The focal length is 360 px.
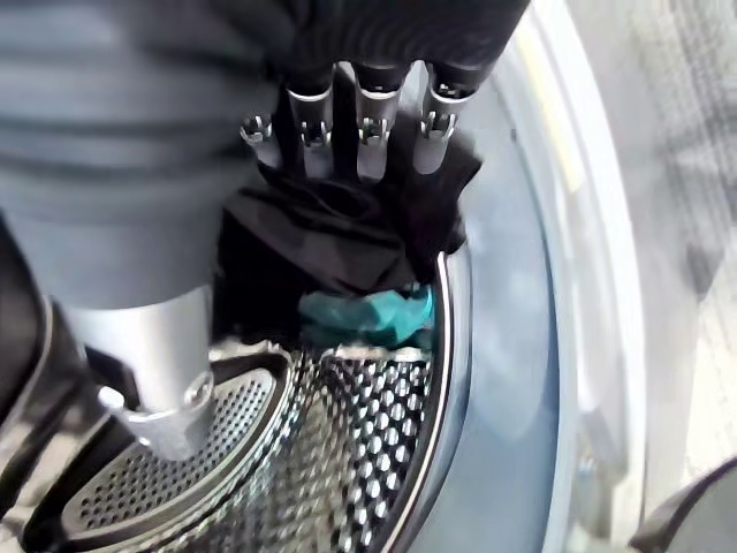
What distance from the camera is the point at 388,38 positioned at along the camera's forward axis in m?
0.060

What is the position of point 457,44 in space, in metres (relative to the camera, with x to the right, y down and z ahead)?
(0.019, -0.044, 0.063)

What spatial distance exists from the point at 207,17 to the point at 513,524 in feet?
0.676

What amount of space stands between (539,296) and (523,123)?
9.5cm

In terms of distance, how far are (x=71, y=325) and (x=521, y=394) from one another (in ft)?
0.664

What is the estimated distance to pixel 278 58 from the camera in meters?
0.056

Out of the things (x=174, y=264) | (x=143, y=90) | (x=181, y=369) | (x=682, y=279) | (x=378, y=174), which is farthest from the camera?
(x=682, y=279)

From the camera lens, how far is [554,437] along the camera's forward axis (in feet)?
0.587

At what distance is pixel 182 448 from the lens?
0.124 m

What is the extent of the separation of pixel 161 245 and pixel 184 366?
0.134ft

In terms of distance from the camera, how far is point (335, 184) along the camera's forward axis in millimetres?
177

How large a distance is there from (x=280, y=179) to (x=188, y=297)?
107mm

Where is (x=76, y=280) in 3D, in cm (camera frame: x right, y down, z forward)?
(-5.2, -0.3, 6.9)

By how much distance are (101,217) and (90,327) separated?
31 mm

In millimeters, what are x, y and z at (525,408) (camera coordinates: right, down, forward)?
(95, 62, 195)

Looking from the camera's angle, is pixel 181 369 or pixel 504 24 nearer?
pixel 504 24

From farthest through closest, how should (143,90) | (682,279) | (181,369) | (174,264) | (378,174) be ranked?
(682,279) > (378,174) > (181,369) > (174,264) > (143,90)

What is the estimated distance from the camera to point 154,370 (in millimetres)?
94

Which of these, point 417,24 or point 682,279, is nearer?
point 417,24

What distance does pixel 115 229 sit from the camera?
64 millimetres

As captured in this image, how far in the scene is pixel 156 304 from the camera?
0.079 metres

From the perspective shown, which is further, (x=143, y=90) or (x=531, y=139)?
(x=531, y=139)

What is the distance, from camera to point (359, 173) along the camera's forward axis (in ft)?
0.549
